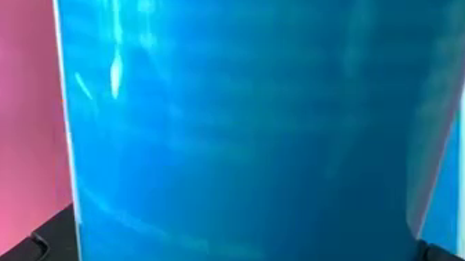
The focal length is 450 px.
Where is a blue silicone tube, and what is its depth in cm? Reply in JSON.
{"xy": [272, 0], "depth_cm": 4.3}
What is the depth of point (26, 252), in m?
0.07
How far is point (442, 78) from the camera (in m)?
0.05
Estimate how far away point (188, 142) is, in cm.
4.9
